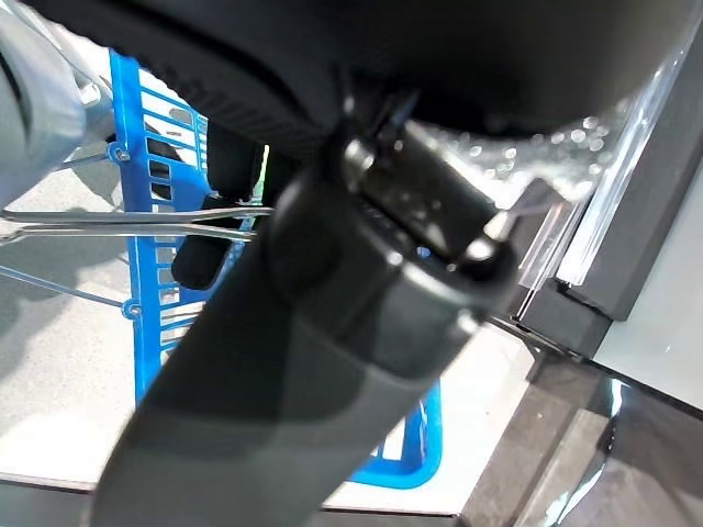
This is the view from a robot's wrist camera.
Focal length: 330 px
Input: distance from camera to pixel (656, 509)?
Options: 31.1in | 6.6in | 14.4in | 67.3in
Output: 31.1in
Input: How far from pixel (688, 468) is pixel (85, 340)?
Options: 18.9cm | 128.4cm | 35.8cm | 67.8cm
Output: 128.4cm
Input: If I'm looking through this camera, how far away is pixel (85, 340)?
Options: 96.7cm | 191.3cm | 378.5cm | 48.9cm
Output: 48.9cm
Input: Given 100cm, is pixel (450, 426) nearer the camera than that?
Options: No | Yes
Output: Yes
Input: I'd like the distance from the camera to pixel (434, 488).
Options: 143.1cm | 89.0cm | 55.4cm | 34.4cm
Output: 89.0cm
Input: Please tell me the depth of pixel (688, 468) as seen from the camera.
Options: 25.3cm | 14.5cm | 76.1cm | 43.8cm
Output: 76.1cm
